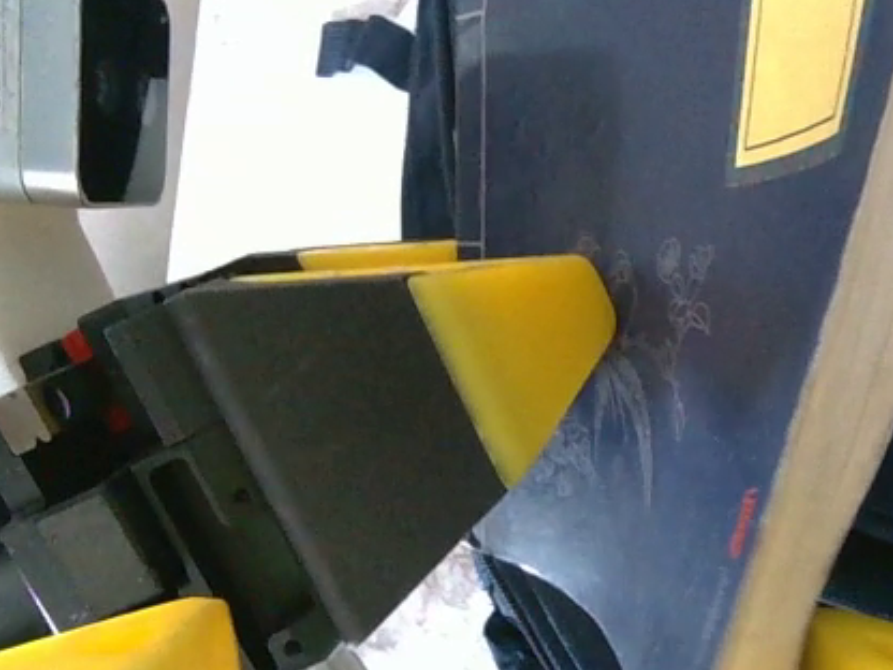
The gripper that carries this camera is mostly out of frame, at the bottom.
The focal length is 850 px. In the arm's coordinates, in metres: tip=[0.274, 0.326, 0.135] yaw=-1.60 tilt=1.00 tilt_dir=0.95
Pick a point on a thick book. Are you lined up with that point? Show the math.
Thick book: at (745, 13)
Where the gripper would land, going straight down: (820, 570)
Error right in the picture ~ 0.009 m (measured parallel to the ground, though from here the point appears left of the landing spot)
Error up in the picture ~ 0.077 m
Picture right, in the arm's axes = (cos(yaw), sin(yaw)) = (cos(-1.60), sin(-1.60)) = (-0.029, -1.000)
Picture up, in the arm's axes = (-sin(yaw), cos(yaw)) = (1.000, -0.029)
Move = error right * picture right + error up * picture up = 0.009 * (-0.029, -1.000) + 0.077 * (1.000, -0.029) = (0.077, -0.011) m
New position = tip + move = (0.274, 0.326) + (0.077, -0.011) = (0.351, 0.315) m
Length of the move = sqrt(0.077**2 + (-0.011)**2) = 0.078 m
Lined up (within 0.02 m)? 0.078 >= 0.02, so no
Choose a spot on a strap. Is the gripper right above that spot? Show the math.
Strap: at (372, 44)
Where the gripper would land, going straight down: (820, 570)
Error right in the picture ~ -0.220 m
Error up in the picture ~ 0.162 m
Picture right, in the arm's axes = (cos(yaw), sin(yaw)) = (cos(-1.60), sin(-1.60)) = (-0.029, -1.000)
Picture up, in the arm's axes = (-sin(yaw), cos(yaw)) = (1.000, -0.029)
Move = error right * picture right + error up * picture up = -0.220 * (-0.029, -1.000) + 0.162 * (1.000, -0.029) = (0.168, 0.215) m
New position = tip + move = (0.274, 0.326) + (0.168, 0.215) = (0.442, 0.541) m
Length of the move = sqrt(0.168**2 + 0.215**2) = 0.273 m
Lined up (within 0.02 m)? 0.273 >= 0.02, so no
